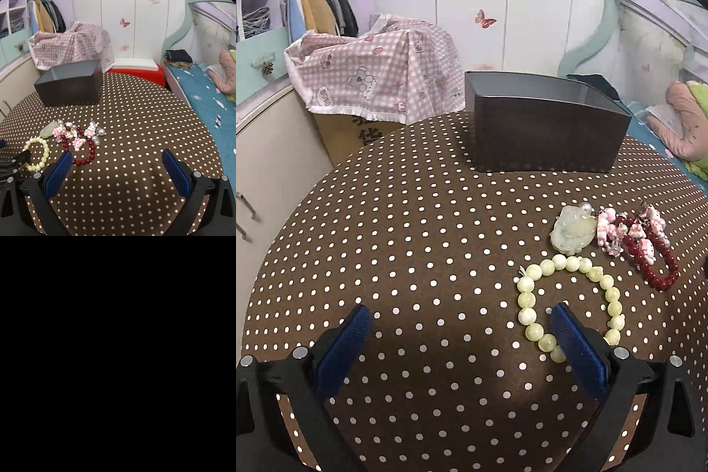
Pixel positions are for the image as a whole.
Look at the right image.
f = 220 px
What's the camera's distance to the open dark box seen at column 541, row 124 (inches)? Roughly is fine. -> 6 in.
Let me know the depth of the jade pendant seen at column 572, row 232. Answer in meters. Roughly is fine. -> 0.14 m.
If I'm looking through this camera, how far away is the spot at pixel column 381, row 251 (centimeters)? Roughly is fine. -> 14 cm.
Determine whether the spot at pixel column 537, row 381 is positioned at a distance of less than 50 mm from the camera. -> No.
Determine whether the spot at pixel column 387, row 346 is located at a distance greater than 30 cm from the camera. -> No.
